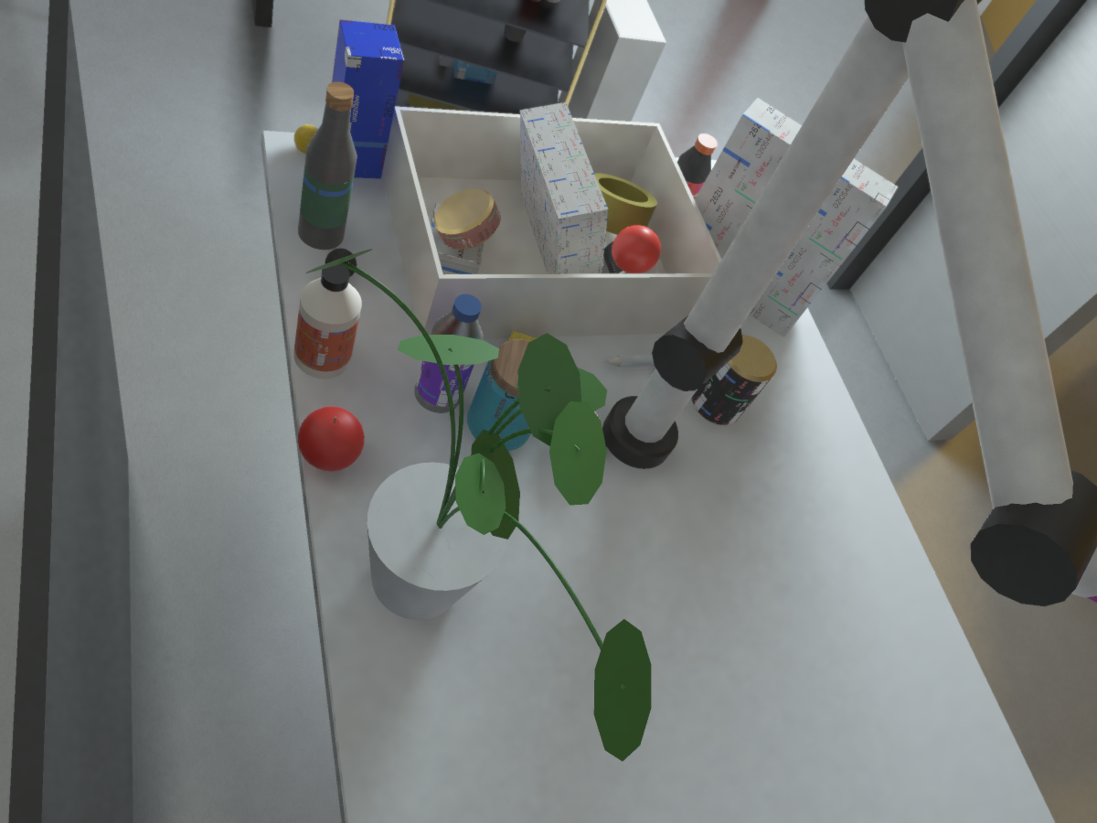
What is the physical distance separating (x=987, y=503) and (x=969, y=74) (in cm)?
219.1

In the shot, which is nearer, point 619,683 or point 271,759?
point 619,683

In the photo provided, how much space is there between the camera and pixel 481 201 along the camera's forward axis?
1224 mm

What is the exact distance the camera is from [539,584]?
105.0 centimetres

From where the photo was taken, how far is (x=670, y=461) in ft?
3.943

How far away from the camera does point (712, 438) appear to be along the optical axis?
1244mm

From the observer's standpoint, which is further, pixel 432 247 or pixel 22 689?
pixel 432 247

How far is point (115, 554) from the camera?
4.790ft

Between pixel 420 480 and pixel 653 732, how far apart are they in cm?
36.5

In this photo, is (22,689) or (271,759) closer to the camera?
(22,689)

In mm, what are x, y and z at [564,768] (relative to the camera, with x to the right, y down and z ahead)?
(16, 359, 943)

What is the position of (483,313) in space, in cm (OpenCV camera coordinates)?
(-8.2, -12.3, 117.8)

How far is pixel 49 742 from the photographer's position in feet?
2.284

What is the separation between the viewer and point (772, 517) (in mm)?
1199

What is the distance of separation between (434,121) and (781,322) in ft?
1.876

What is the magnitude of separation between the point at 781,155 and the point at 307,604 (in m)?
1.260

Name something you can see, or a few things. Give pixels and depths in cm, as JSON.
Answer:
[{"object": "bottle", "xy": [327, 324], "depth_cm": 103.7}, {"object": "box", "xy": [561, 192], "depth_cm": 118.2}]

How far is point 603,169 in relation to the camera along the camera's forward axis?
56.78 inches
